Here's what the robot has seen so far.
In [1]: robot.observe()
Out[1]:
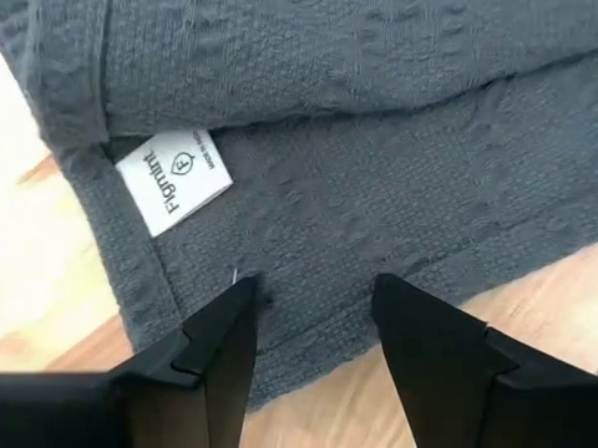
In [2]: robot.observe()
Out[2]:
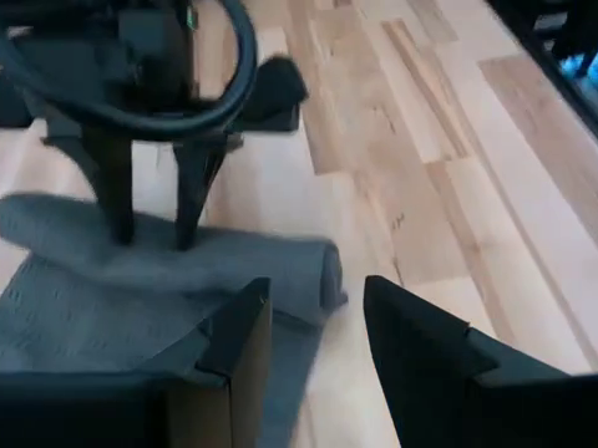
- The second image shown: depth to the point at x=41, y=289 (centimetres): 27.7
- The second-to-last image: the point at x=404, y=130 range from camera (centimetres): 11.7
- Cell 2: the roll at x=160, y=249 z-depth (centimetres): 25.0
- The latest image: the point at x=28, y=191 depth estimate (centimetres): 34.9
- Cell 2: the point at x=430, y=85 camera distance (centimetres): 38.3
